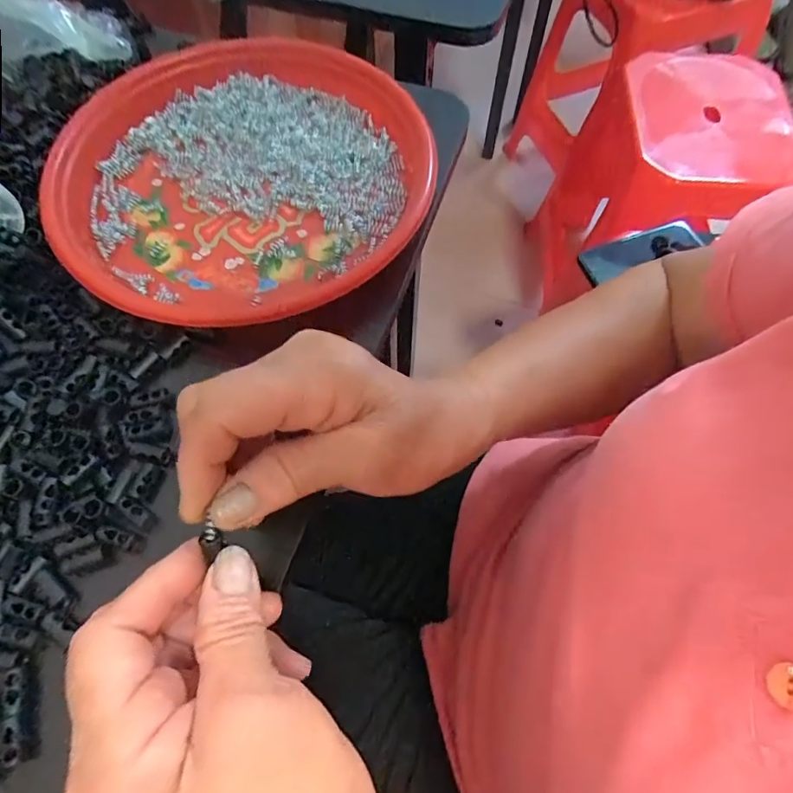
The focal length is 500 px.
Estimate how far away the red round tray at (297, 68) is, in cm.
32.3
